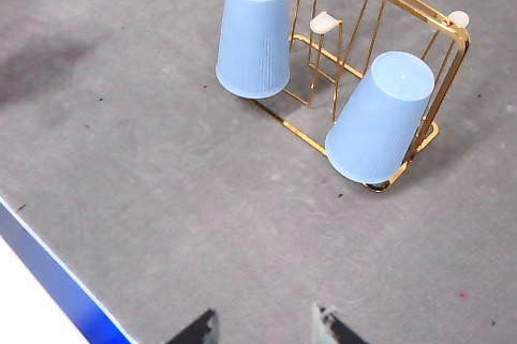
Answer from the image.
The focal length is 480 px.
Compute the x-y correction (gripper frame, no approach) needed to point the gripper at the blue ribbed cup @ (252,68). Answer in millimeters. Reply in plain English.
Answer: The alignment correction needed for the blue ribbed cup @ (252,68) in the gripper's frame is 21mm left and 46mm up.
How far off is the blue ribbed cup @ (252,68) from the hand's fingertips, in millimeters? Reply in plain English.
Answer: The distance from the fingertips to the blue ribbed cup @ (252,68) is 407mm.
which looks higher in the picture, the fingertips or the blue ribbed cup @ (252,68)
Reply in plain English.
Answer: In the picture, the blue ribbed cup @ (252,68) appears higher than the fingertips.
